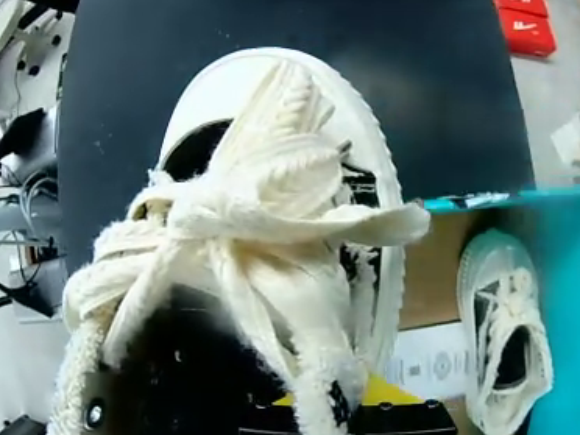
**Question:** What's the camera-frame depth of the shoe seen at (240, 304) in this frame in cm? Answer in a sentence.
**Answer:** Its depth is about 7.6 cm.

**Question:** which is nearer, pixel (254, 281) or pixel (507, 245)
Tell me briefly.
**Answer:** Pixel (254, 281), it seems.

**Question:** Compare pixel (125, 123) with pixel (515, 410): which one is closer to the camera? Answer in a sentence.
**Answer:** That's pixel (515, 410).

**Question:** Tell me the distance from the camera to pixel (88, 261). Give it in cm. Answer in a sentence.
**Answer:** The depth is 42.7 cm.

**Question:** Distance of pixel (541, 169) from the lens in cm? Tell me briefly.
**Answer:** Close to 98.1 cm.

